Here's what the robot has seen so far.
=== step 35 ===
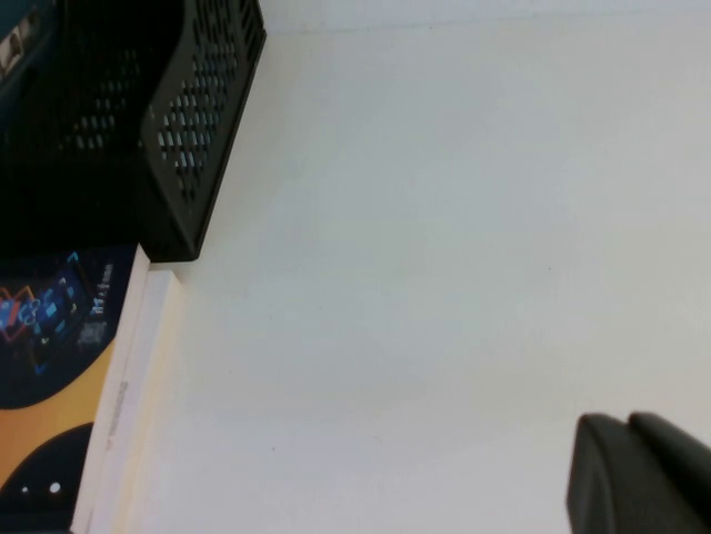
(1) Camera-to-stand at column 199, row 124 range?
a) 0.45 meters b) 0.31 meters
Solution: a
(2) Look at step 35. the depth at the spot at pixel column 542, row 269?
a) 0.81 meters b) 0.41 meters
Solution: b
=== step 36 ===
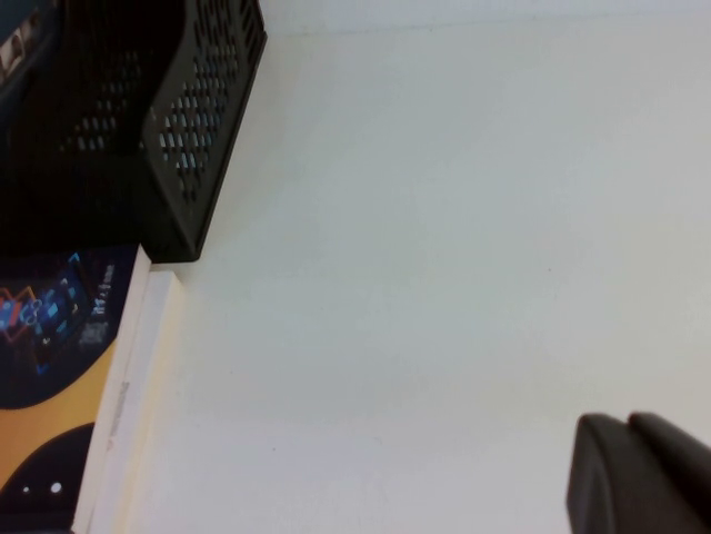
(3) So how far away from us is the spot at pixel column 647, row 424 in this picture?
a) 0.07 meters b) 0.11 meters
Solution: b
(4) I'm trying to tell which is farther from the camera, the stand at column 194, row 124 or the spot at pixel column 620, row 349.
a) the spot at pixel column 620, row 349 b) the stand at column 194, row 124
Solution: b
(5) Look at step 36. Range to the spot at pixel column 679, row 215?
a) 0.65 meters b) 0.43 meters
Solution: b
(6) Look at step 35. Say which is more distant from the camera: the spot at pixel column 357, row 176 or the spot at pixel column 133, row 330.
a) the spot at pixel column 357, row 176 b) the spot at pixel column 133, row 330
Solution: a
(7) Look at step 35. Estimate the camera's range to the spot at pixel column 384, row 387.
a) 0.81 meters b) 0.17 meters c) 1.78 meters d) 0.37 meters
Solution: d
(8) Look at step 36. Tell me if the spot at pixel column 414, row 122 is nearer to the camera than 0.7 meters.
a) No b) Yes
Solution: b
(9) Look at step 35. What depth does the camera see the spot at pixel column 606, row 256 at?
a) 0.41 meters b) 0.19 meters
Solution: a
